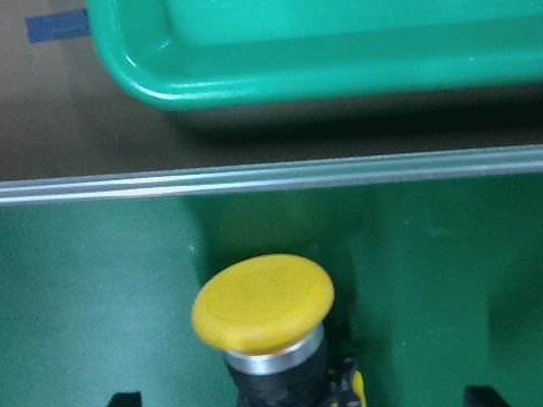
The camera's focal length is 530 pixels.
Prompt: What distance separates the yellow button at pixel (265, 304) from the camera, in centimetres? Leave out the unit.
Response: 14.8

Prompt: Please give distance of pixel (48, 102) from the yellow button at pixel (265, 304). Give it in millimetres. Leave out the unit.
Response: 134

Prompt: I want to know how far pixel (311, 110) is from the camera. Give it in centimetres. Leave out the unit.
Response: 21.0

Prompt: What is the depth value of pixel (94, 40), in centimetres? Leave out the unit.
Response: 18.4

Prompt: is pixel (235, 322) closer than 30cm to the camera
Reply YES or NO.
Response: YES.

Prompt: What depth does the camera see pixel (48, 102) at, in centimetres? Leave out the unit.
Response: 21.7

